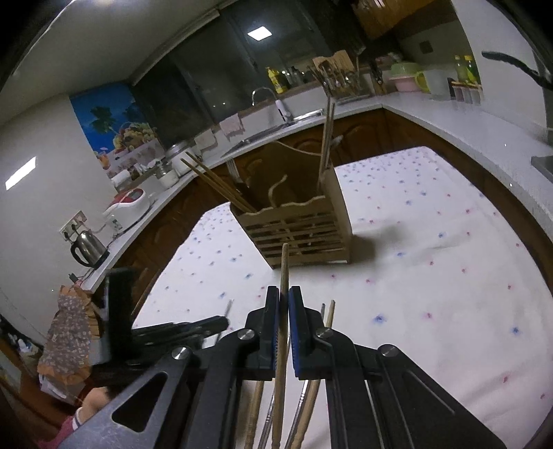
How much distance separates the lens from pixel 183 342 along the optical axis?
0.547ft

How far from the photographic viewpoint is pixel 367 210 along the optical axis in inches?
14.69

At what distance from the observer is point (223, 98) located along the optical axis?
171.5 cm

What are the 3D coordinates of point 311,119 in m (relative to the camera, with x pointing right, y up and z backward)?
(0.200, 0.784, -1.253)

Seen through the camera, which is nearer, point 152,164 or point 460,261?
point 460,261

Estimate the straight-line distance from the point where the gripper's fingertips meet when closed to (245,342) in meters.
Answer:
0.058

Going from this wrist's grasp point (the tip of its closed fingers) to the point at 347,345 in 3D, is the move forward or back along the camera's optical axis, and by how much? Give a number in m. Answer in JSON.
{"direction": "back", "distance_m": 0.058}

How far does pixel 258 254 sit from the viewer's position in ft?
1.379

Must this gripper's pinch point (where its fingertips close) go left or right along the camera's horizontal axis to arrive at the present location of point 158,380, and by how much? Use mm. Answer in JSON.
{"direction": "left", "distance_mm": 42}

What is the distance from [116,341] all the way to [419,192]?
48.8 centimetres

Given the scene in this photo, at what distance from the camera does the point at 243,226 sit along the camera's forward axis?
318 mm

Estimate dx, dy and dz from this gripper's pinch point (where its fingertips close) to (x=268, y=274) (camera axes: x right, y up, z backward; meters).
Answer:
(-0.023, -0.028, -0.232)

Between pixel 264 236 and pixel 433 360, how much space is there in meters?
0.278

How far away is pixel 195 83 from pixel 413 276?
238.9 cm

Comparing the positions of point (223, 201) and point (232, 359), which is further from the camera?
point (223, 201)

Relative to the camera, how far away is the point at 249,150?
51.69 inches

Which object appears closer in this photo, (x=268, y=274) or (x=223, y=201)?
(x=268, y=274)

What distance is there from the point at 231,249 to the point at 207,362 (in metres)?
0.417

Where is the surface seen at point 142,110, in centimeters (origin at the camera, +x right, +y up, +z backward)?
(-160.6, 147.3, -174.8)

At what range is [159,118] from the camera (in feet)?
6.215

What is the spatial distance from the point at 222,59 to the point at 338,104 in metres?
1.225

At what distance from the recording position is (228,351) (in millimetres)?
68

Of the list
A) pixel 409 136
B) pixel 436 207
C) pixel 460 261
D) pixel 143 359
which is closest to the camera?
pixel 143 359

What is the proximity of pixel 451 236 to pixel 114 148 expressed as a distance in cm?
235.6

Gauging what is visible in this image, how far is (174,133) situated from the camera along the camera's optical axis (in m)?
2.015

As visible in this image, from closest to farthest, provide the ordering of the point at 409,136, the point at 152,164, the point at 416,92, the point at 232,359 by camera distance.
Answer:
the point at 232,359
the point at 409,136
the point at 416,92
the point at 152,164

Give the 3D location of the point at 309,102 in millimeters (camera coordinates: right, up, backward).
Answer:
(228, 1095, -1469)
